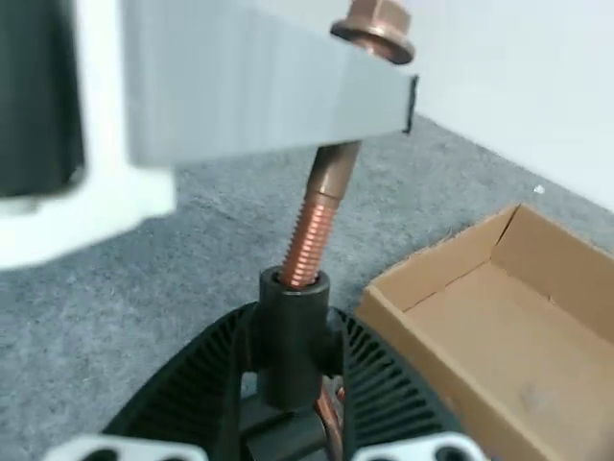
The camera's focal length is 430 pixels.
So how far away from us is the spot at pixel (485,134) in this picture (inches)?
18.5 in
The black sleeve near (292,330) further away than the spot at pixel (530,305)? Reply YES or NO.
NO
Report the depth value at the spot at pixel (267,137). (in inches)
2.7 in
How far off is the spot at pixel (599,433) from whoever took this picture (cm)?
22.5 cm
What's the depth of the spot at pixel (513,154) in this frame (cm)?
45.7 cm
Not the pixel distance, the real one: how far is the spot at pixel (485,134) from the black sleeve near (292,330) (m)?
0.426 m
